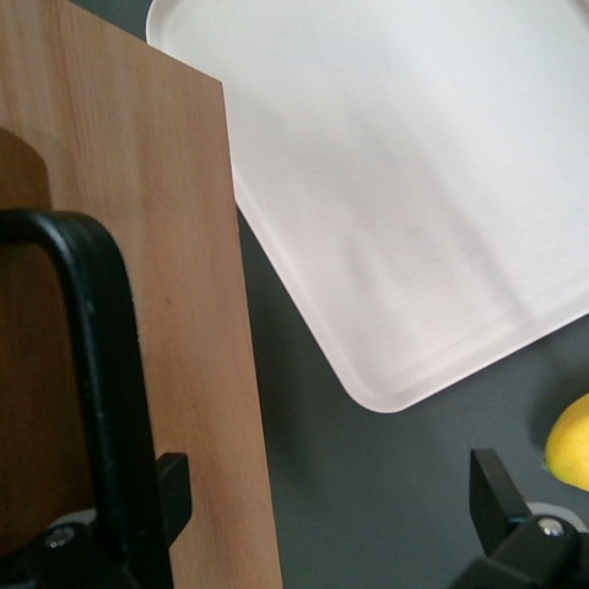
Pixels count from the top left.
left or right of the jaws: the handle at (x=102, y=367)
Tell me briefly.
Answer:
Should be left.
